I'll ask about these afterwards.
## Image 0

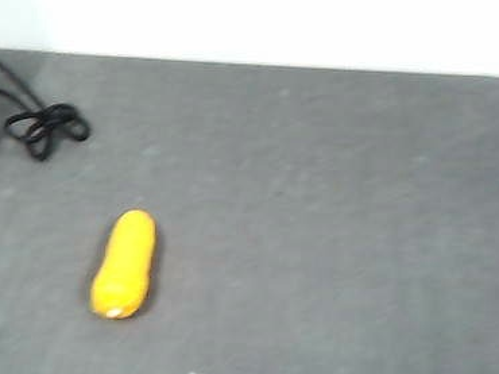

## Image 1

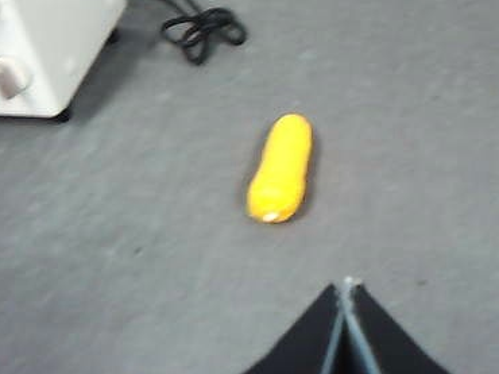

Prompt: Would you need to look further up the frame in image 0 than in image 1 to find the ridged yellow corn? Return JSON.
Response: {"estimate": "no"}

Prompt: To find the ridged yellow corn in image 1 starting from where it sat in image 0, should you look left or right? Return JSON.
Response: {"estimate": "right"}

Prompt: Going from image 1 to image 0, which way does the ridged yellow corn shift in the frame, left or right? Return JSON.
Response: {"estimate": "left"}

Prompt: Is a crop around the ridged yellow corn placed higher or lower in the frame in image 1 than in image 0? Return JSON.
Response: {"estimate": "higher"}

